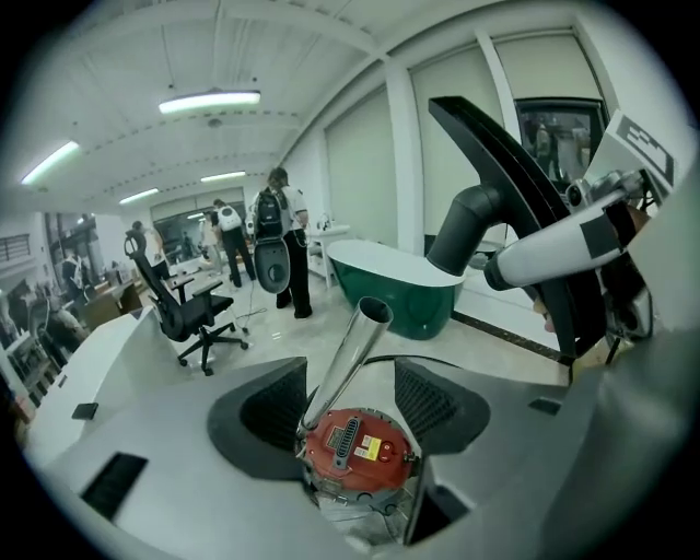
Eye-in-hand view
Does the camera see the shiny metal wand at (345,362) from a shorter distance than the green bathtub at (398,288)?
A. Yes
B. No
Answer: A. Yes
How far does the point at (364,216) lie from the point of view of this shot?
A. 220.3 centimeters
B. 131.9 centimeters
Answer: A. 220.3 centimeters
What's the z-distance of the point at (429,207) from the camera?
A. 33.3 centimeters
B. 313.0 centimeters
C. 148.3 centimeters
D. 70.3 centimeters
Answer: C. 148.3 centimeters
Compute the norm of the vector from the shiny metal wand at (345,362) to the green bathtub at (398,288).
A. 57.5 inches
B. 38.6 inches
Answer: B. 38.6 inches
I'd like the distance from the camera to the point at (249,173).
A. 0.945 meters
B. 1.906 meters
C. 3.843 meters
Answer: C. 3.843 meters
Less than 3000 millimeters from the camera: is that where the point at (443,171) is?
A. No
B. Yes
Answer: B. Yes
